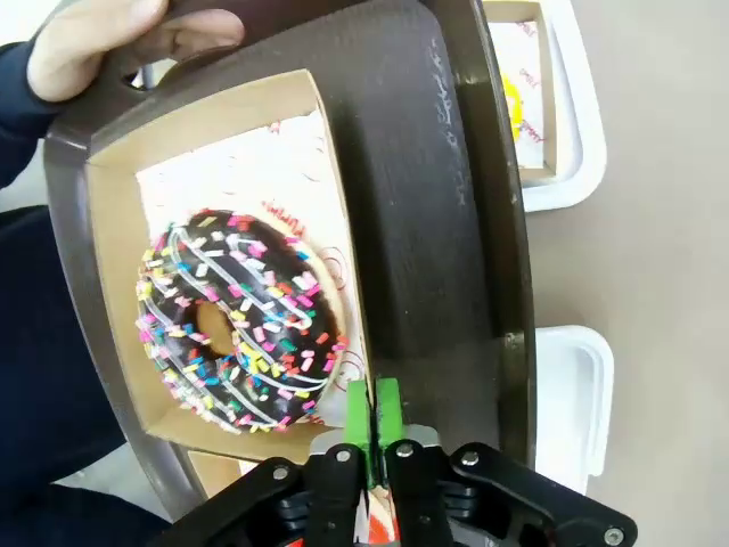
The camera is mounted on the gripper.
<question>For this photo, is the tray at [437, 227] or the surface at [361, 454] closer to the camera?</question>
<answer>surface at [361, 454]</answer>
